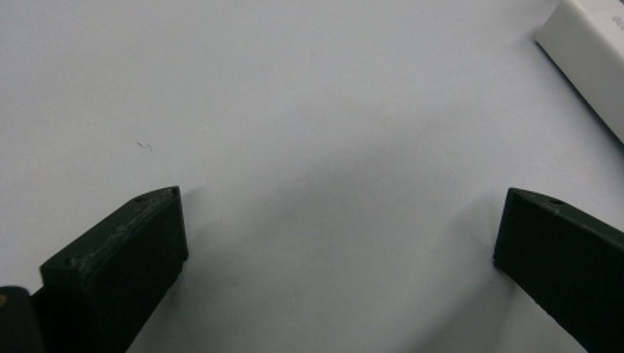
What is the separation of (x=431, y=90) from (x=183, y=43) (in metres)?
0.106

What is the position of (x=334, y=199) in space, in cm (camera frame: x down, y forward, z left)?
(0.7, 10.6, -0.7)

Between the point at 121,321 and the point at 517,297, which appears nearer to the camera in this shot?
the point at 121,321

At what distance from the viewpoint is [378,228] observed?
10.2cm

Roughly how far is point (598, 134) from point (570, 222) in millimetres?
77

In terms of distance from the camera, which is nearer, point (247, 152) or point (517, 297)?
point (517, 297)

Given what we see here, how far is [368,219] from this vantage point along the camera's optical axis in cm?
10.3

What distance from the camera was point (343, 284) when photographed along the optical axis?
0.311 feet

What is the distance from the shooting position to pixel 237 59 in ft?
0.437

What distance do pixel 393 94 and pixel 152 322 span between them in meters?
0.110

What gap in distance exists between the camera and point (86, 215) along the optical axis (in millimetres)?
105

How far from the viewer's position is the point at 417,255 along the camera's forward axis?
0.321 ft

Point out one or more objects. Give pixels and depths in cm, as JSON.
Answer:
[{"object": "white box", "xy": [587, 50], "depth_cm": 11.4}]

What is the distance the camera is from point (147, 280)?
0.230 feet

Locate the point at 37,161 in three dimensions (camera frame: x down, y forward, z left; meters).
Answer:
(-0.006, 0.114, 0.099)

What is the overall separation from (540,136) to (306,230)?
0.300ft

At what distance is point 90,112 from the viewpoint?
4.83 inches

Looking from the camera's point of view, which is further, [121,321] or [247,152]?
[247,152]
